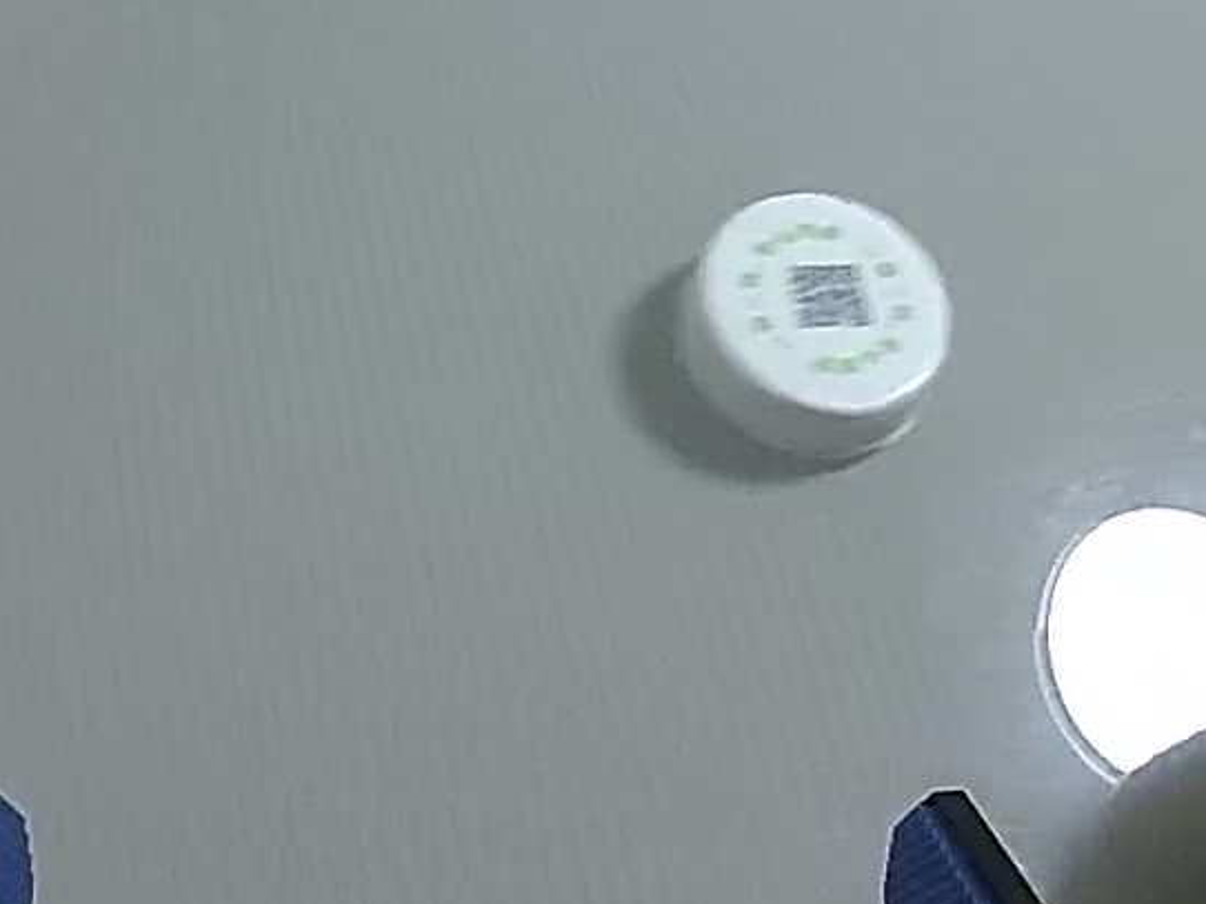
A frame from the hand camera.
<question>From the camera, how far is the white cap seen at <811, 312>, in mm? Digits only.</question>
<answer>189</answer>
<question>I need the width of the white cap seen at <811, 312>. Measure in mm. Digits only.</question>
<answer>38</answer>
